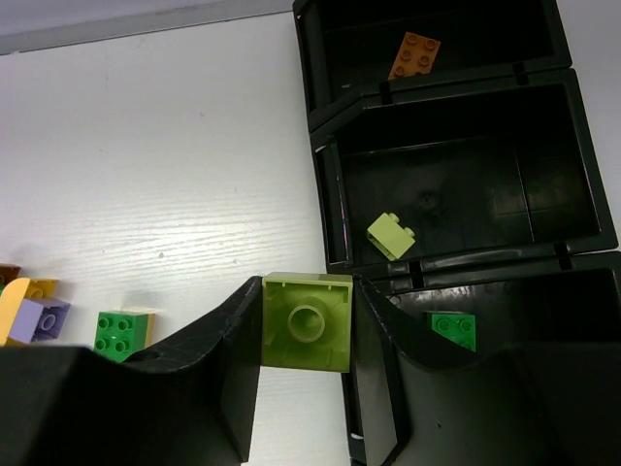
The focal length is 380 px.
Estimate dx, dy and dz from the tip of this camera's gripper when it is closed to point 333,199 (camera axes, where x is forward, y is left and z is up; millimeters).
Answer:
(134, -19, 44)

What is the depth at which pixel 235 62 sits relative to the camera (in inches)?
13.81

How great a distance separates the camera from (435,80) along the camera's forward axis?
0.821ft

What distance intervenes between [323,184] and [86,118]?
0.238 meters

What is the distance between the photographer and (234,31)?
0.356 m

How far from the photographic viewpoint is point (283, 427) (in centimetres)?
29.7

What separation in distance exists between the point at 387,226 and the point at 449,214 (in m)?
0.064

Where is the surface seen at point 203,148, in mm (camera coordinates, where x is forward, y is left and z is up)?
(340, 92, 74)

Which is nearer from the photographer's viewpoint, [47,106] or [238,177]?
[238,177]

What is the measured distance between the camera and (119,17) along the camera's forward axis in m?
0.370

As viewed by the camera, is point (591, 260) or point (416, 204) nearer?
point (591, 260)

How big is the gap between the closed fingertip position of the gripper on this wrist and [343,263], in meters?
0.125

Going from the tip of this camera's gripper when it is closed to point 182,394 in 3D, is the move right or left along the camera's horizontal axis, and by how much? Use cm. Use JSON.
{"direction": "left", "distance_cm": 1.8}

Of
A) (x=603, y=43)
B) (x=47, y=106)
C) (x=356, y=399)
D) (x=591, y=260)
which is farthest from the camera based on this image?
(x=47, y=106)

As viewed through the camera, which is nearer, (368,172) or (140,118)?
(368,172)

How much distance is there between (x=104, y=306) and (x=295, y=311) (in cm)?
26.2

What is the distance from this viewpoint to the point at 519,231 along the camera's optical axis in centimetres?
30.4

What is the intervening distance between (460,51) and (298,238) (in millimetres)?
217

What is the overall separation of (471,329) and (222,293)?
19.4 cm

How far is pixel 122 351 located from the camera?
0.933 ft

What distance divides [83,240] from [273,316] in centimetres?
27.5

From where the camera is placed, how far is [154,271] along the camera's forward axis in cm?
32.6

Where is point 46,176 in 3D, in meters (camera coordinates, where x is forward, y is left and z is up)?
(0.348, 0.240, 0.051)

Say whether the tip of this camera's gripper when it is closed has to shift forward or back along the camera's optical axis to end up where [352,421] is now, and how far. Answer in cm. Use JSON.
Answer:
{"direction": "forward", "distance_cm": 11.4}

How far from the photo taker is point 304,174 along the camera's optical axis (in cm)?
32.9

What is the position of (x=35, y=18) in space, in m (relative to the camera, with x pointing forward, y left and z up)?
(0.367, 0.264, 0.206)

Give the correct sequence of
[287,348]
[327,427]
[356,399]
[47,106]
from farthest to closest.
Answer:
1. [47,106]
2. [327,427]
3. [356,399]
4. [287,348]
